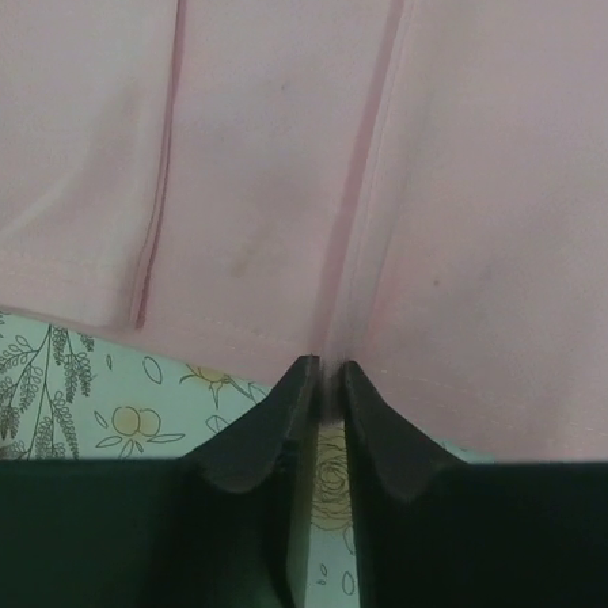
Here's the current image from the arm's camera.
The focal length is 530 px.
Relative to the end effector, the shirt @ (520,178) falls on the right.
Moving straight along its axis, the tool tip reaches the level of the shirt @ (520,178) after 4 centimeters.
